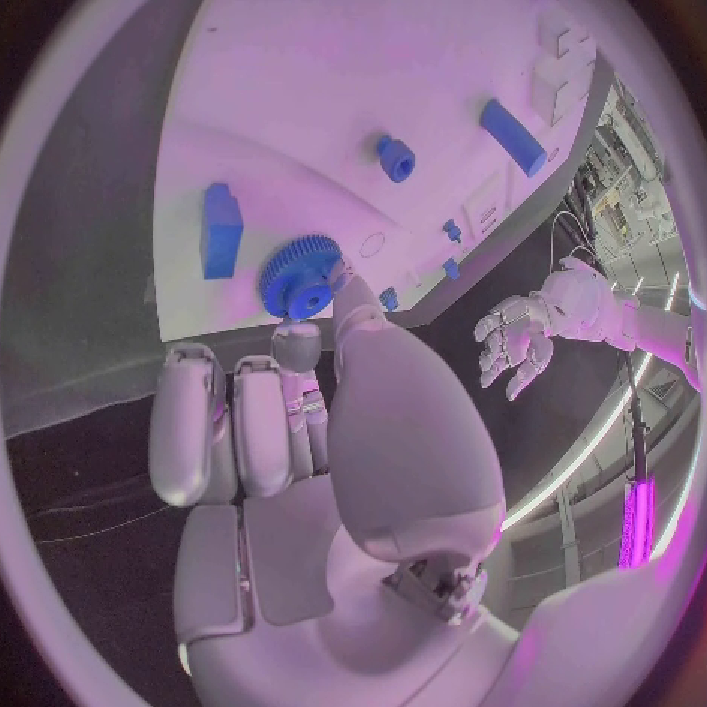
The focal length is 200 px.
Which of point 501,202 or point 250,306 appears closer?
point 250,306

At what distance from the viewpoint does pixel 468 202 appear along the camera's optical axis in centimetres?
16.5

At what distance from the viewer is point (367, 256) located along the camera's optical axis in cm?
17.3

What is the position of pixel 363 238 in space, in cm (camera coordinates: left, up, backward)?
(-0.8, 7.1, -14.7)

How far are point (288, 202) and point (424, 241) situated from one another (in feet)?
0.527

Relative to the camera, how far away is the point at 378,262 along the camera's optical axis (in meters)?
0.190

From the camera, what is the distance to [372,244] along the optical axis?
16.0 centimetres

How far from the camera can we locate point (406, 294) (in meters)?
0.318

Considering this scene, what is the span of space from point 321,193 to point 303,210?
0.012 meters

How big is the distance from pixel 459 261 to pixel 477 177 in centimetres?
19.0

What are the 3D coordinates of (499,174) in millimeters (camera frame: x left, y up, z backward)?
(-156, 151, -148)

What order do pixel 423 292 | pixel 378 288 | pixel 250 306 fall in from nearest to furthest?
pixel 250 306, pixel 378 288, pixel 423 292

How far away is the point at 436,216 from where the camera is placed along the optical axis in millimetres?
169

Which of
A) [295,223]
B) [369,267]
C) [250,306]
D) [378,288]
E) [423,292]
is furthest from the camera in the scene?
[423,292]

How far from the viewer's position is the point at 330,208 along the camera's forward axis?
11.1 cm

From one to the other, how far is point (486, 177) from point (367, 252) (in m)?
0.140

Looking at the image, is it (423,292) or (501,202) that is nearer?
(501,202)

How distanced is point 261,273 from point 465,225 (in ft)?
0.775

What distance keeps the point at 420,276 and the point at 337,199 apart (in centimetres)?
20.4

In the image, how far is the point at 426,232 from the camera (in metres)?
0.187

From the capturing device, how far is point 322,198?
100 mm

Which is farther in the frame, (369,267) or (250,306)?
(369,267)

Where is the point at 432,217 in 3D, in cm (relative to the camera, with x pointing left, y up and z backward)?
(-7.6, 10.4, -16.8)
